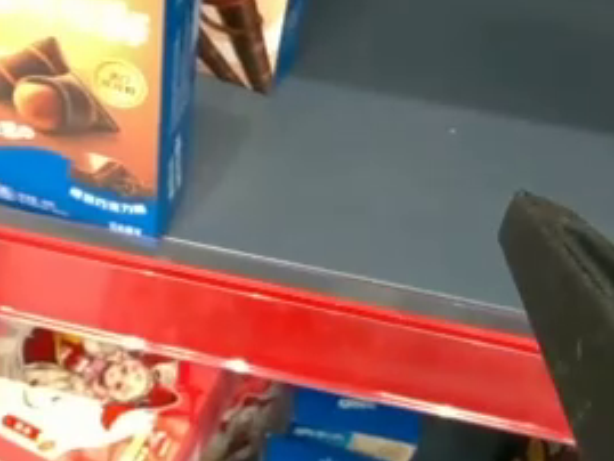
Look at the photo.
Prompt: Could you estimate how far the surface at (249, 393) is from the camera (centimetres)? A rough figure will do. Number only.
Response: 58

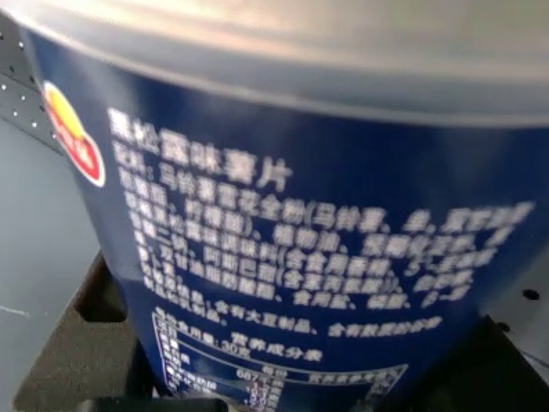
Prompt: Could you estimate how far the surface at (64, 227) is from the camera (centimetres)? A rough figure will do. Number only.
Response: 32

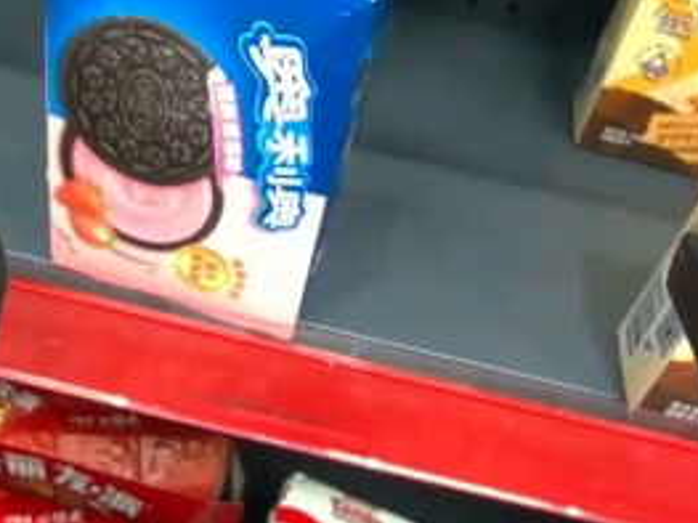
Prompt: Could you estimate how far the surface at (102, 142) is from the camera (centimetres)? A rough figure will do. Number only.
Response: 28

